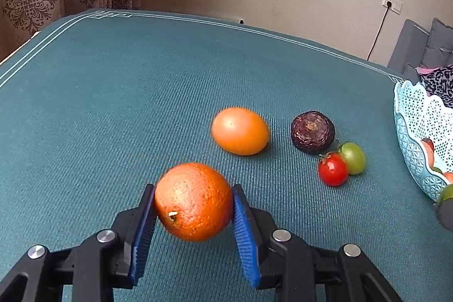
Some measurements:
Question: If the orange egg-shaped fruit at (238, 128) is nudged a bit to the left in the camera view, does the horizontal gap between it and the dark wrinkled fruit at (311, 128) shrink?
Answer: No

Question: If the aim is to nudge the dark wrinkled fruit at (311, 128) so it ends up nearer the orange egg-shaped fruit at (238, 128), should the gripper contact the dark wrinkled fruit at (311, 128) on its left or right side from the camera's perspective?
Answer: Right

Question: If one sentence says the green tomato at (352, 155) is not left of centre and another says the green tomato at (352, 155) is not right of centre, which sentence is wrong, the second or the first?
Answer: The second

